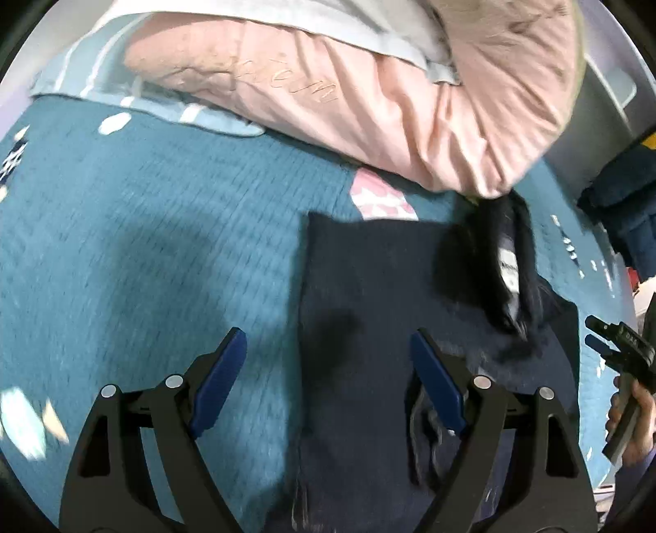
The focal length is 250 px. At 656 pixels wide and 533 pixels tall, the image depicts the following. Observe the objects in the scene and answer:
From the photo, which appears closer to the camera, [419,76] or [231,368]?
[231,368]

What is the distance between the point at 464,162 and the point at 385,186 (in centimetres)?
8.3

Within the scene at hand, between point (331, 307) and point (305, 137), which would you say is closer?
point (331, 307)

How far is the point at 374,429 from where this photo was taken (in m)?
0.13

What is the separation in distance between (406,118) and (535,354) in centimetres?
27.0

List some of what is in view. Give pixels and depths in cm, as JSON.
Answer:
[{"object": "pink duvet", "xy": [369, 90], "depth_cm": 15.8}, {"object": "teal quilted bedspread", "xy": [144, 254], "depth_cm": 14.2}, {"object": "white label", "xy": [509, 267], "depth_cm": 22.8}]

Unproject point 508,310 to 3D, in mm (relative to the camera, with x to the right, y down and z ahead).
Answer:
(174, 46, 195)

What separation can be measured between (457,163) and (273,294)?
6.94 inches

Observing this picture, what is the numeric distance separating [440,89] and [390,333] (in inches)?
7.83

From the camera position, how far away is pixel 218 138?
19.9 cm

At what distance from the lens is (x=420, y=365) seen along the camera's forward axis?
0.313 ft

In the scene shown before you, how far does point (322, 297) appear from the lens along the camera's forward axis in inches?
6.15

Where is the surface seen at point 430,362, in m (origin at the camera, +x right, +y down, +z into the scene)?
(0.040, 0.038, 0.087)

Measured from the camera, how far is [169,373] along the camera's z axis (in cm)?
12.1

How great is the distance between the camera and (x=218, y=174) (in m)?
0.18

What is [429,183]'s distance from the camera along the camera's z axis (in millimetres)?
206

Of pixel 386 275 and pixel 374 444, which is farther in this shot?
pixel 386 275

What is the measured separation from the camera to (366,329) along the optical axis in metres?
0.16
